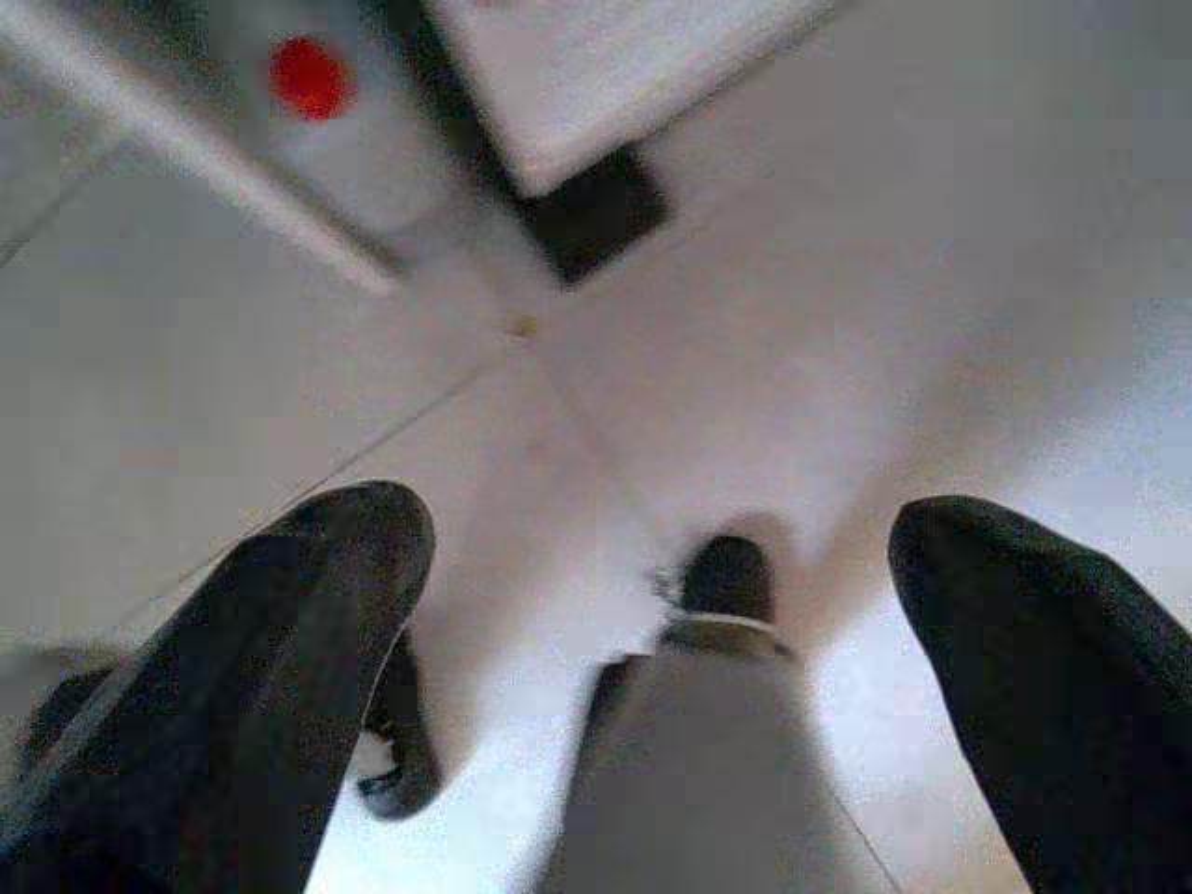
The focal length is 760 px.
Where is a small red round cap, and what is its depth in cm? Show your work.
Position in the image: (308, 77)
Opposite edges: (287, 110), (330, 52)
Apparent size = sqrt((330 - 287)**2 + (110 - 52)**2) = 72 px
Physical size ~ 4.0 cm
Depth = focal length * physical size / apparent size = 760 * 4.0 / 72 = 42.2 cm
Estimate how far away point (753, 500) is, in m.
0.611
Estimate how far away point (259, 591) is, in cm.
6.8
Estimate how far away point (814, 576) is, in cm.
60.2
